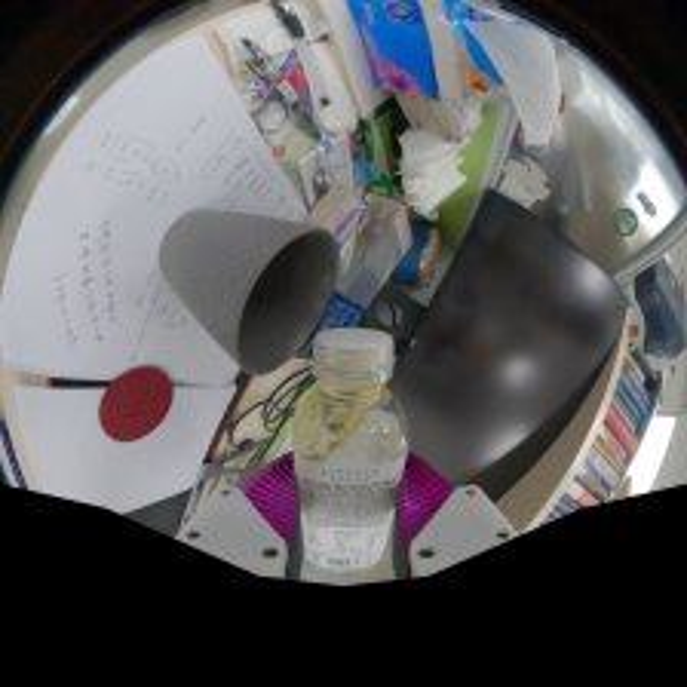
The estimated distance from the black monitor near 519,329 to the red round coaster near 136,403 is 47.4 cm.
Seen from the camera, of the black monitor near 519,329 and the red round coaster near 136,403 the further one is the black monitor.
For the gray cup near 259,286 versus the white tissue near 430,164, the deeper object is the white tissue.
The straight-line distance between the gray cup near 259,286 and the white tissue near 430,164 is 24.5 cm.
